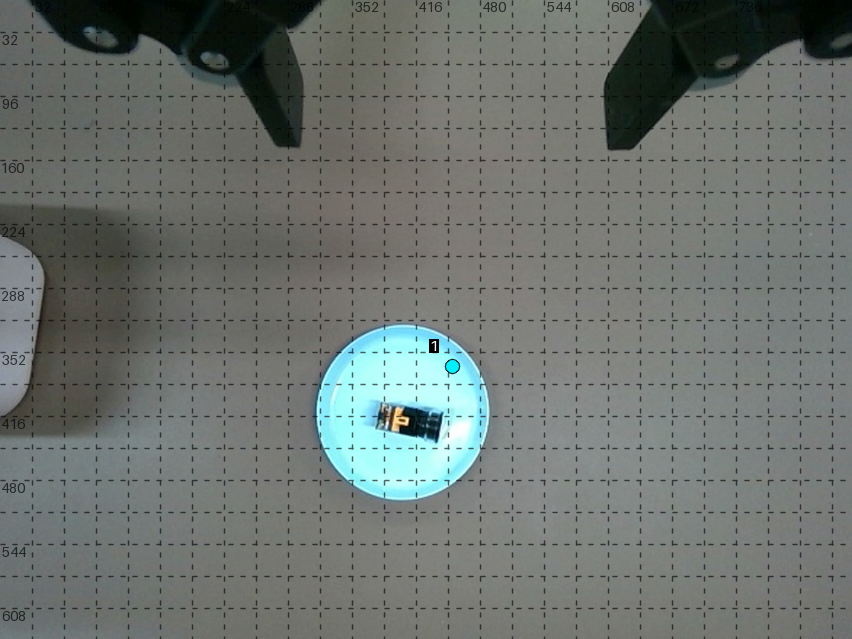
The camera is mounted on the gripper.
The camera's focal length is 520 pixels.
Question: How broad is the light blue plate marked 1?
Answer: Maybe 18.7cm.

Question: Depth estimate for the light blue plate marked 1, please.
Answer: Maybe 57.8cm.

